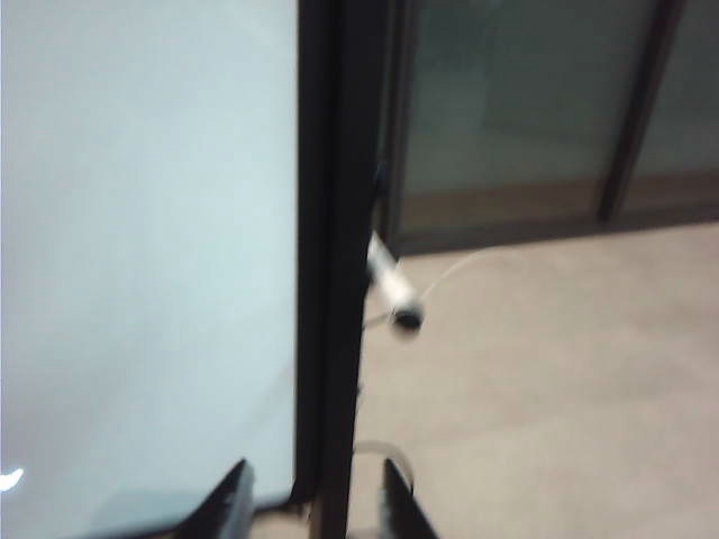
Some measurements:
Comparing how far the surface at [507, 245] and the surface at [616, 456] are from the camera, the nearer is the surface at [616, 456].
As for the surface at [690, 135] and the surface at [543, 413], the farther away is the surface at [690, 135].
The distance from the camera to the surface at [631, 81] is 2.05 m.
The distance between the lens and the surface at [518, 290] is 1.96 m.
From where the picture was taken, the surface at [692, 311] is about 1.89 m away.
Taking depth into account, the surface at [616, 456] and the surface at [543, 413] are 0.20 m apart.
